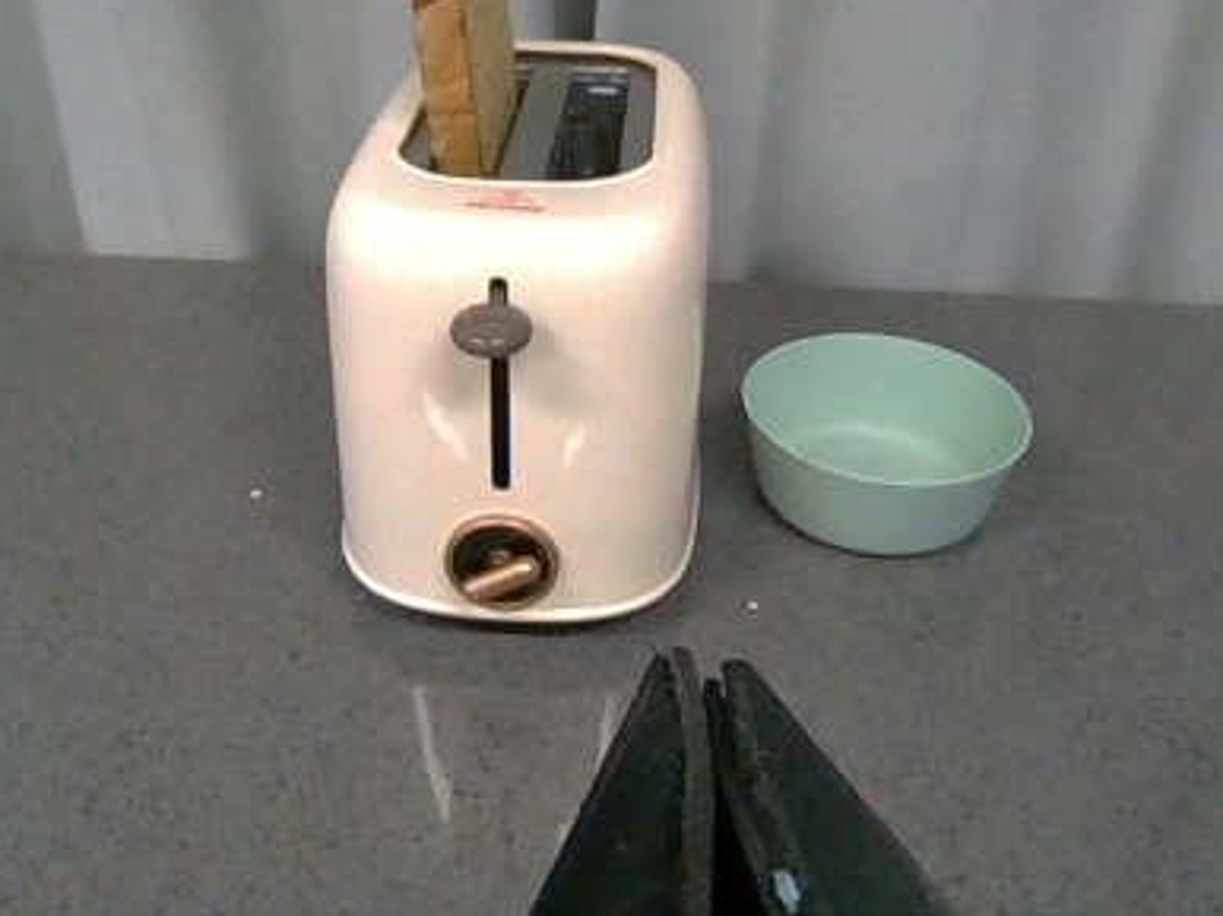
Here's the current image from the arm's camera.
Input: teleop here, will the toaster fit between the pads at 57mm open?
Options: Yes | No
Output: No
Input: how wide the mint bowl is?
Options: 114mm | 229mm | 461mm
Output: 114mm
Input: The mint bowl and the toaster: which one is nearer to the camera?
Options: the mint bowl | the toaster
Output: the toaster
